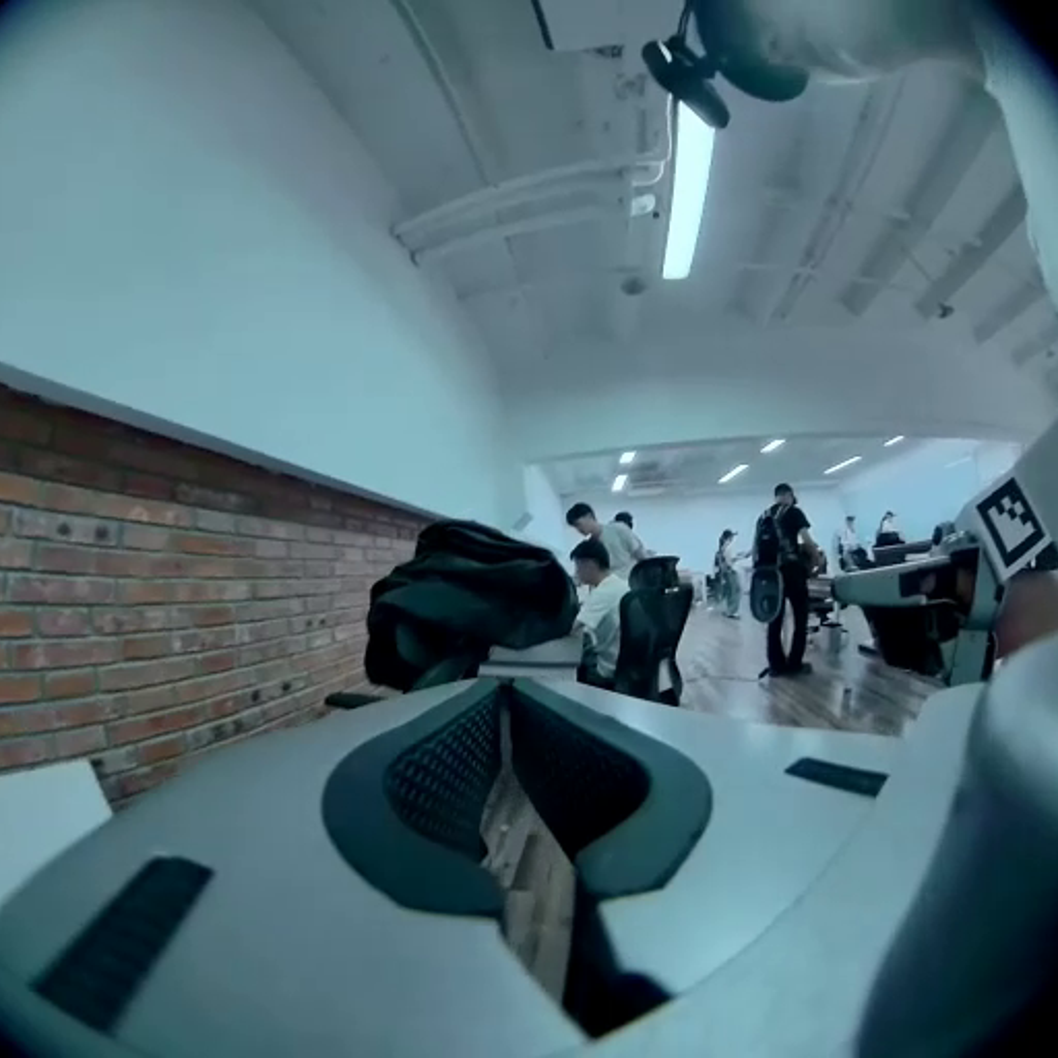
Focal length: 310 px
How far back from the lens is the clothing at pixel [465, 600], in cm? 44.6cm
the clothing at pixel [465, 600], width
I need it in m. 0.321m
